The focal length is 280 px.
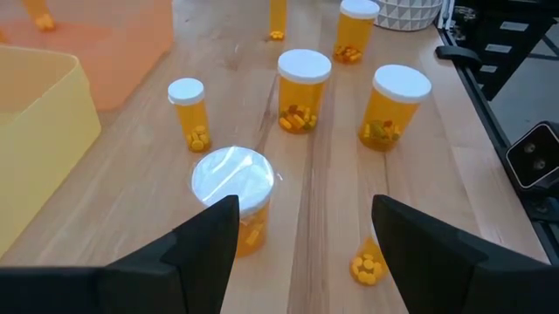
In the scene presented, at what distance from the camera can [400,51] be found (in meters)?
0.391

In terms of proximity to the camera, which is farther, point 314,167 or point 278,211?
point 314,167

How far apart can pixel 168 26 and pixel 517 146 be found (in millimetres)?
395

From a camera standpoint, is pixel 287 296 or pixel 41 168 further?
pixel 41 168

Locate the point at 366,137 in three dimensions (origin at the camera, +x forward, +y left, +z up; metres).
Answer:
(0.264, -0.079, 0.021)

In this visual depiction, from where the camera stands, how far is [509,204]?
0.760 feet

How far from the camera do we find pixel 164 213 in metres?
0.208

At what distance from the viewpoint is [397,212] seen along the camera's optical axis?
8.8 cm

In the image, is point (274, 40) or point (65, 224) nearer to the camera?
point (65, 224)

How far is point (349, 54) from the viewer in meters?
0.355

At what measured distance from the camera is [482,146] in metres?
0.276

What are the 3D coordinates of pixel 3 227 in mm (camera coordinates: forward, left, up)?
(180, 179, -44)

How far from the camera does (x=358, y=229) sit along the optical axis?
0.209 meters

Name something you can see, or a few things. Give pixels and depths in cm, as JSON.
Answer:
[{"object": "small bottle", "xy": [367, 263], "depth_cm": 18.6}, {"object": "large-capped bottle", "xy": [234, 172], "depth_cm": 15.5}]

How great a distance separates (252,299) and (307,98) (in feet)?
0.525

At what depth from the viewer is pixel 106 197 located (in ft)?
0.704

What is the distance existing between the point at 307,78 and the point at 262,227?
0.393 ft

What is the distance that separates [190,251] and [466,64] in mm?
443
